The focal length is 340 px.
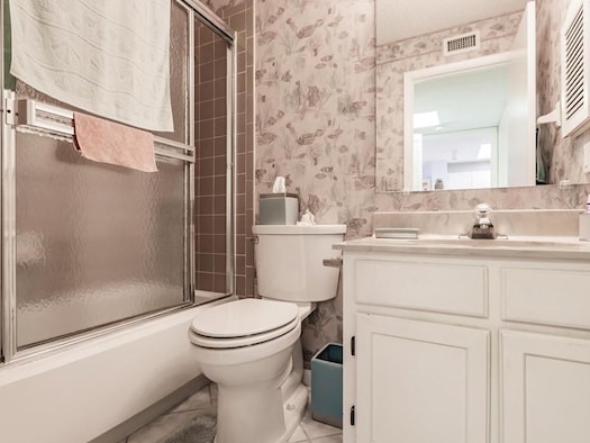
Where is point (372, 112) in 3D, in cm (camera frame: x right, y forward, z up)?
(36, 162, 51)

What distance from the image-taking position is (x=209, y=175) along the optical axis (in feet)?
6.55

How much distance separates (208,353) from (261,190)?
1029 mm

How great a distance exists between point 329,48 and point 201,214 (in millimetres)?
1141

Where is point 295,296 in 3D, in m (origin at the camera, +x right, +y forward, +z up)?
(0.00, 1.59, -0.35)

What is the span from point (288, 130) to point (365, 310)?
43.1 inches

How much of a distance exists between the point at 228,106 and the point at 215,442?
1665mm

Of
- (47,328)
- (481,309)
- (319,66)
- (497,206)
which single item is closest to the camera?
(481,309)

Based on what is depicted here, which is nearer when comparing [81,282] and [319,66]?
[81,282]

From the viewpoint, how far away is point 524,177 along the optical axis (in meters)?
1.36

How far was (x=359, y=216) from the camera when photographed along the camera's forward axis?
64.6 inches

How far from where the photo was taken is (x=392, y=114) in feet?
5.16

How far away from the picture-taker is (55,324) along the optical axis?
43.4 inches

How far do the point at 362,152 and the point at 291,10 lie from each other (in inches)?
34.3

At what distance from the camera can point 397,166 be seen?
5.15 ft

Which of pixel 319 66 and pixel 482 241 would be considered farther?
pixel 319 66

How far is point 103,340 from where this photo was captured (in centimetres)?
117

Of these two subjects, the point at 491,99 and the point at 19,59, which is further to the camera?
the point at 491,99

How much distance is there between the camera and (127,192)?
1.38m

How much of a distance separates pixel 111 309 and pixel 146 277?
199mm

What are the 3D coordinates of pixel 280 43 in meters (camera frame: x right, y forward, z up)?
(-0.08, 1.84, 0.96)

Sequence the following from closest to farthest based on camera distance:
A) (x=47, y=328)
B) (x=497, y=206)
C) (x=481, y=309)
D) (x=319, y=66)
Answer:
(x=481, y=309) < (x=47, y=328) < (x=497, y=206) < (x=319, y=66)

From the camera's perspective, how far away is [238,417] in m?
1.15
